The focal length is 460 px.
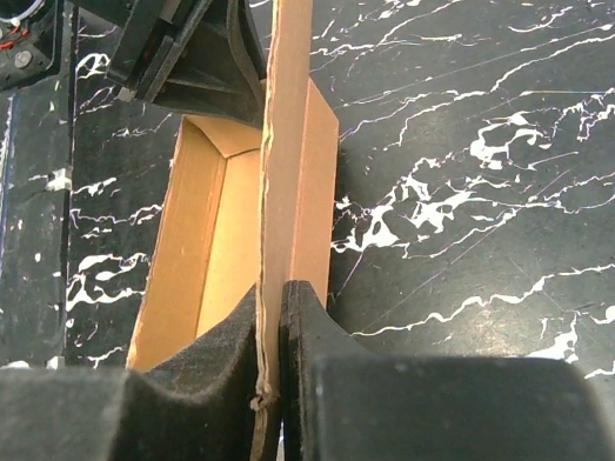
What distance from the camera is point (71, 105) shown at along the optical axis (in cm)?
42.2

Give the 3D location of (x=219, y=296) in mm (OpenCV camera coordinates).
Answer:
(-55, 41, 286)

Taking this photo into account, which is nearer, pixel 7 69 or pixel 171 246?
pixel 171 246

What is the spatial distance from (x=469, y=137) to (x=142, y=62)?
0.199 meters

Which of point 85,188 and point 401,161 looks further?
point 85,188

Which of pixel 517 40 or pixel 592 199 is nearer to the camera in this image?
pixel 592 199

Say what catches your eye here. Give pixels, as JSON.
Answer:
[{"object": "wall", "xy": [282, 188]}]

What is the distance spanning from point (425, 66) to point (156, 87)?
7.19 inches

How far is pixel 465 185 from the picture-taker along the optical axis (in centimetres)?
28.6

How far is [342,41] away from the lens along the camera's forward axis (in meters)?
0.351

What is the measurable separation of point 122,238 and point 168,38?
0.177 metres

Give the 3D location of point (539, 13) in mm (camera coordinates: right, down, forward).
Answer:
(155, -145, 310)

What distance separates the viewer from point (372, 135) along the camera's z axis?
1.038ft

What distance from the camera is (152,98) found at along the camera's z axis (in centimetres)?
25.4

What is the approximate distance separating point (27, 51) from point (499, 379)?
1.804ft

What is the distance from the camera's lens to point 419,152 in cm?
30.2

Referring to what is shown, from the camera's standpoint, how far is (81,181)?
0.383m

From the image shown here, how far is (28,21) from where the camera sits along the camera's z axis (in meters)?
0.470
